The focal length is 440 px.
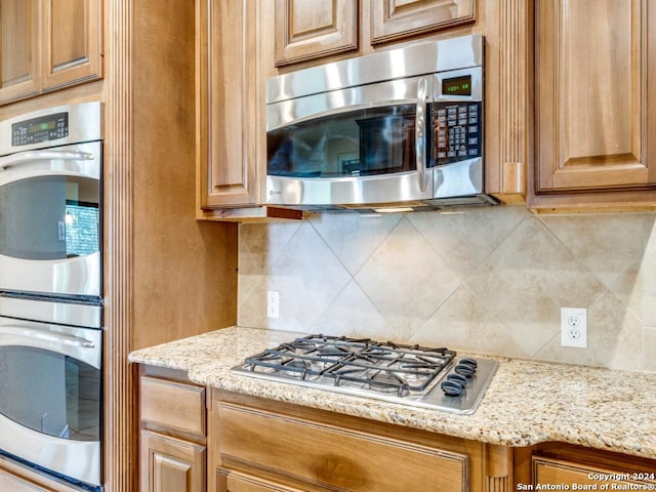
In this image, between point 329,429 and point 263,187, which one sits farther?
point 263,187

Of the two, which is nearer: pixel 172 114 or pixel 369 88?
pixel 369 88

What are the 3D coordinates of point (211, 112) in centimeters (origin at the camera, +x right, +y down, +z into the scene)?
(-44, -51, 168)

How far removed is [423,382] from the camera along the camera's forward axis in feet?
3.79

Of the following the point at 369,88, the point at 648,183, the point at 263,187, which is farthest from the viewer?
the point at 263,187

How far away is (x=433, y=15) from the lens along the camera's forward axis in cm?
126

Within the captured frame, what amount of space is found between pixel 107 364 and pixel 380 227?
109 centimetres

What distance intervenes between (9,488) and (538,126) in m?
2.30

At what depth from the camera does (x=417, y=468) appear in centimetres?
102

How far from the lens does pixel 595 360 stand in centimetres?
137

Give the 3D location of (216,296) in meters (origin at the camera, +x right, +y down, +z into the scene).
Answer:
(-0.48, 0.22, 1.89)

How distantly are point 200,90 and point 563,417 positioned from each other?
1.58 metres

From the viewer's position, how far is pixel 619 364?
134cm

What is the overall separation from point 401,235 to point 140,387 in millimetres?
1067

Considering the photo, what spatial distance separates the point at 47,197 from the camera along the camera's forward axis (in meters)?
1.63

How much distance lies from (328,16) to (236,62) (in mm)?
397

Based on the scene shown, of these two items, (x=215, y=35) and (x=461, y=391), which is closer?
(x=461, y=391)

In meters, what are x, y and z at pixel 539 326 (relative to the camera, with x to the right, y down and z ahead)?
(0.70, 0.26, 1.44)

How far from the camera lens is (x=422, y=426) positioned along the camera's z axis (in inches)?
38.8

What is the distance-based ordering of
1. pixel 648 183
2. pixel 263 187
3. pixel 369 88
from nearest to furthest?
pixel 648 183 → pixel 369 88 → pixel 263 187

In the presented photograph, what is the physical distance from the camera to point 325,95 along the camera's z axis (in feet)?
4.59

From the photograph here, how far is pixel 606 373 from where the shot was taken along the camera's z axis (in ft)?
4.31

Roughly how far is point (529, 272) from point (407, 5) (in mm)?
921
